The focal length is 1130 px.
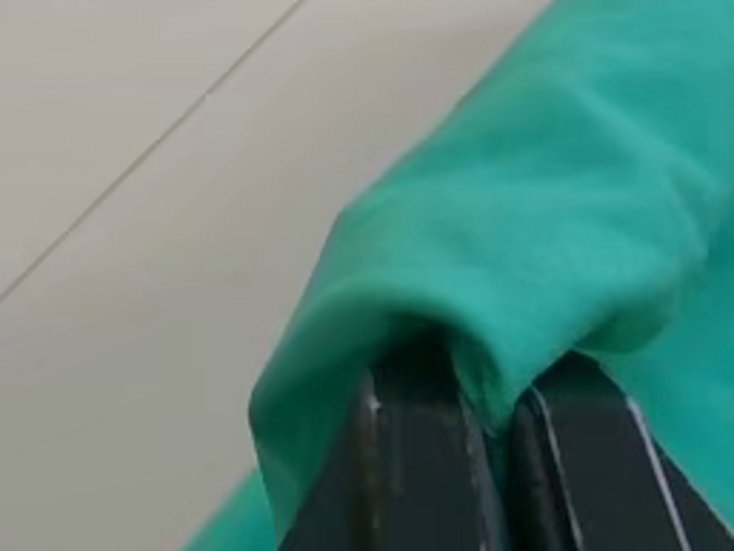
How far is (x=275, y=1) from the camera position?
0.339 metres

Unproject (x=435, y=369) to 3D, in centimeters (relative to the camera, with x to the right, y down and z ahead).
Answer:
(0.5, 0.7, 8.1)

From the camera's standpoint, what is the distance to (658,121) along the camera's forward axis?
0.124 metres

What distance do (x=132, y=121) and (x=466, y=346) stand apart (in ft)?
0.780

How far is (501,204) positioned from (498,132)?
0.017m

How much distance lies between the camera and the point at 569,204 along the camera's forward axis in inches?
4.00

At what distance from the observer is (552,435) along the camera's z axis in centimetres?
7.4

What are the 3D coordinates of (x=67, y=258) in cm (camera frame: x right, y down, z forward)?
(-7.3, -0.4, 27.1)

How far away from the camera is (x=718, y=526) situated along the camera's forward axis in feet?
0.225

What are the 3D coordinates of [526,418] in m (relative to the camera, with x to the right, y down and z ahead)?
(0.011, 0.010, 0.076)

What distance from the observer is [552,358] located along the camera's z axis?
83mm

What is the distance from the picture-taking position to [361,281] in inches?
3.36

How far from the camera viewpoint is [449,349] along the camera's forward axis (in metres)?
0.082

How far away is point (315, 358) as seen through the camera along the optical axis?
88 millimetres
